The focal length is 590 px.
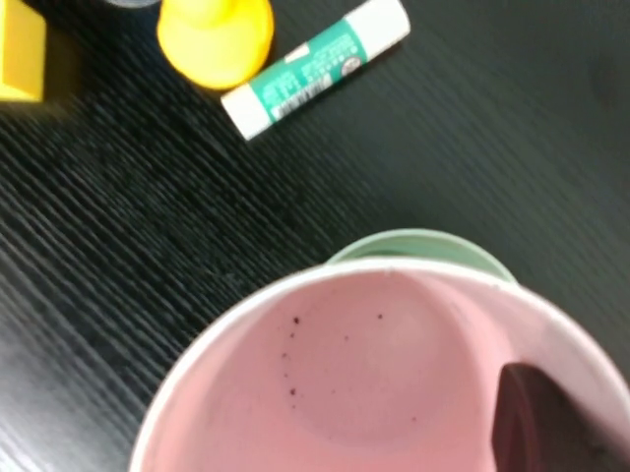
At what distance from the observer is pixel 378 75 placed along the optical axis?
0.32 meters

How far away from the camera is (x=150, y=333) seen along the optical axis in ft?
1.04

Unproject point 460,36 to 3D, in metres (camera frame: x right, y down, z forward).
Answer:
(0.081, -0.110, 0.318)

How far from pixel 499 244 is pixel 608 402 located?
0.23m

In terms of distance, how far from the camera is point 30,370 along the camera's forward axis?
0.32 meters

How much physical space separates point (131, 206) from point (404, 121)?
5.97 inches

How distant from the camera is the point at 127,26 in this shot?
0.31 meters

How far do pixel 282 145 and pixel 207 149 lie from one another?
39mm

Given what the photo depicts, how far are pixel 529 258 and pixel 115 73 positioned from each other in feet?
0.79

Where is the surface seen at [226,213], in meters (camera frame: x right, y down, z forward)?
(-0.043, -0.016, 0.317)

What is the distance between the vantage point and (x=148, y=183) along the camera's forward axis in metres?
0.31

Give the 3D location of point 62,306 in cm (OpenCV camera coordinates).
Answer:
(-12.9, 3.4, 31.6)

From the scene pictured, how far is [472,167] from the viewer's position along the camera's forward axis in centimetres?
32.1

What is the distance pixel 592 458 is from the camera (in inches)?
3.13

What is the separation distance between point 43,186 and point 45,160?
1.3 cm

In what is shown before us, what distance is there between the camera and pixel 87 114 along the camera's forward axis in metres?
0.31

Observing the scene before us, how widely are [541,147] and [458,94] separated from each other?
5.3 centimetres

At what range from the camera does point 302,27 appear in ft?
1.02
